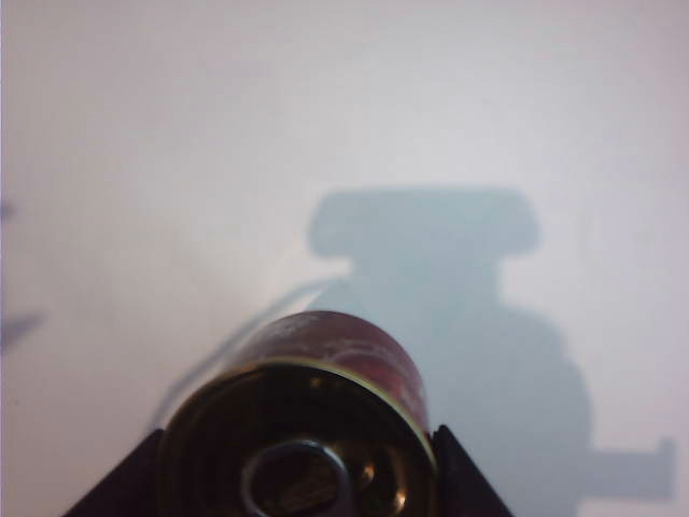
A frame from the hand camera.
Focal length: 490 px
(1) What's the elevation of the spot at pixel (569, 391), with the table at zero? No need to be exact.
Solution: 0 cm.
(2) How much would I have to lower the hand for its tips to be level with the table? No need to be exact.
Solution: 9 cm.
